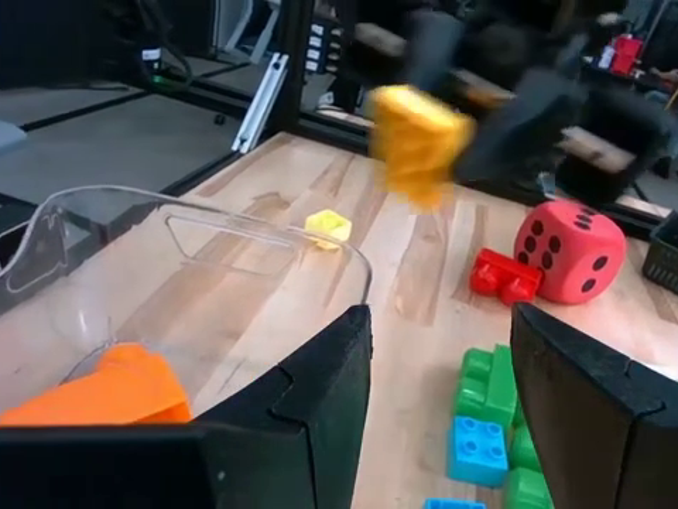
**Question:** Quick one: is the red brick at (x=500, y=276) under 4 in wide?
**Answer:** yes

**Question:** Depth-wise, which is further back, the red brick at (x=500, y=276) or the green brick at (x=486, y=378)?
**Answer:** The red brick sits farther back.

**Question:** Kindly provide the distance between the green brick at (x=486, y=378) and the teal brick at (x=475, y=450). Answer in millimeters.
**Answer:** Somewhere around 58 mm.

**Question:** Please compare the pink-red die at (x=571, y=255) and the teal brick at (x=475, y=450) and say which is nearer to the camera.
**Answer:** The teal brick, I think.

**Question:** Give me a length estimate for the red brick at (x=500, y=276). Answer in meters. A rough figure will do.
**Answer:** My estimate is 0.06 m.

